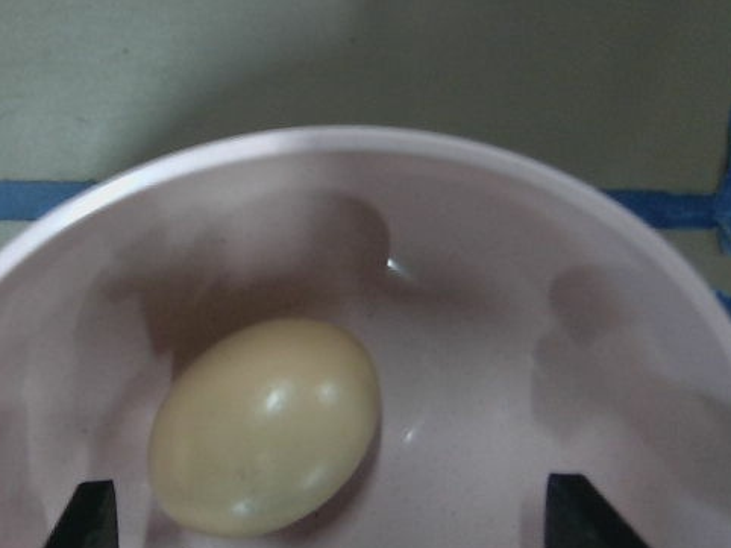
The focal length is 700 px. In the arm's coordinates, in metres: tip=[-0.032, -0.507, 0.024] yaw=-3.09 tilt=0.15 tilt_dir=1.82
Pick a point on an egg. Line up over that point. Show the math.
Egg: at (261, 430)
Spot straight below the gripper: (325, 496)
Error right in the image ≈ -0.014 m
Error up in the image ≈ 0.023 m
Image right, in the arm's axes = (cos(yaw), sin(yaw)) = (cos(-3.09), sin(-3.09)) = (-0.999, -0.052)
Image up, in the arm's axes = (-sin(yaw), cos(yaw)) = (0.052, -0.999)
Move = error right · image right + error up · image up = -0.014 · (-0.999, -0.052) + 0.023 · (0.052, -0.999) = (0.015, -0.022) m
Goal = tip + move = (-0.032, -0.507) + (0.015, -0.022) = (-0.017, -0.529) m
Length of the move = √(0.015² + (-0.022)²) = 0.027 m
Lined up already (within 0.02 m)? 0.027 ≥ 0.02, so no
